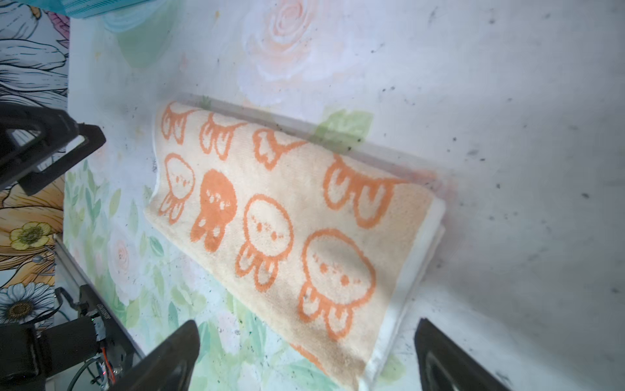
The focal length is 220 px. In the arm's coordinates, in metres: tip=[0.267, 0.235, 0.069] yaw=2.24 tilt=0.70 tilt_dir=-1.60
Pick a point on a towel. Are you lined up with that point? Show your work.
Towel: at (315, 235)
Going straight down, the gripper lands at: (345, 291)
Gap right in the picture ≈ -0.018 m
Gap up in the picture ≈ 0.031 m
Picture right, in the arm's axes = (cos(yaw), sin(yaw)) = (cos(2.24), sin(2.24)) = (-0.620, 0.784)
Picture up, in the arm's axes = (-sin(yaw), cos(yaw)) = (-0.784, -0.620)
Move = gap right × picture right + gap up × picture up = -0.018 × (-0.620, 0.784) + 0.031 × (-0.784, -0.620) = (-0.013, -0.033) m
Target = tip + move = (0.267, 0.235) + (-0.013, -0.033) = (0.254, 0.202) m
Length of the move = √((-0.013)² + (-0.033)²) = 0.035 m
Lined up (within 0.02 m)? 0.035 ≥ 0.02, so no
